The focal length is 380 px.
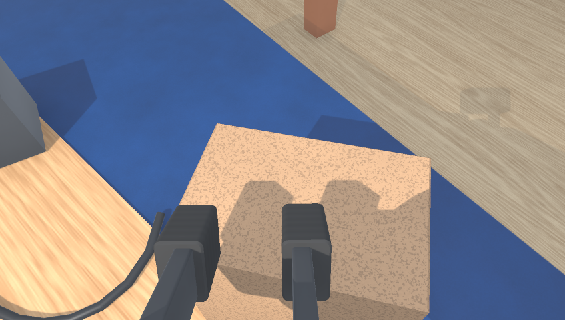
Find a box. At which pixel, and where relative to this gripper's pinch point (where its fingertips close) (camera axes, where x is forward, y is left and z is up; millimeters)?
(358,217), offset (22, -33, 0)

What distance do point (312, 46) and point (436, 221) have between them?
147.1 cm

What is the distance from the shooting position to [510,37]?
160.2 cm

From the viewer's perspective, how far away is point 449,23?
65.94 inches

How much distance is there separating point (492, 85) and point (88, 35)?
1454 mm

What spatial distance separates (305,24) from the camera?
1.649 metres

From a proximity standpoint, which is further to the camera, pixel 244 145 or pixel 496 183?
pixel 496 183

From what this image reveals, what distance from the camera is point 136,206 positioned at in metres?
0.243

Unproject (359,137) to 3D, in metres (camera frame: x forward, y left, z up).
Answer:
(0.272, -0.055, 0.016)

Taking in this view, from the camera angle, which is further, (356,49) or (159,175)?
(356,49)

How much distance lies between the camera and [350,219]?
12.4cm

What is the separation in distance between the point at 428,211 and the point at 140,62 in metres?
0.286

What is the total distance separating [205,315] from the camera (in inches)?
6.99

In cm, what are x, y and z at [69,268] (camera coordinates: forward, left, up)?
(21.7, 12.1, -6.2)

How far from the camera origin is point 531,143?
1.259 metres

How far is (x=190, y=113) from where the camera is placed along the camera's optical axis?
0.957ft

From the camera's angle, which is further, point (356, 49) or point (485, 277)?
point (356, 49)
